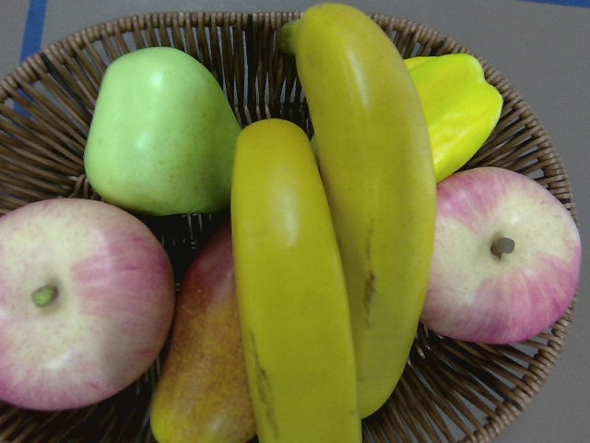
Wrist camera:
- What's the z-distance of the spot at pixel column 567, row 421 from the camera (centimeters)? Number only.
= 24.8
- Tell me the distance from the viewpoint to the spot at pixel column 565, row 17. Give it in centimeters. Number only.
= 29.4
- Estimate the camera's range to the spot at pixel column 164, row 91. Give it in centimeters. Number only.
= 17.6
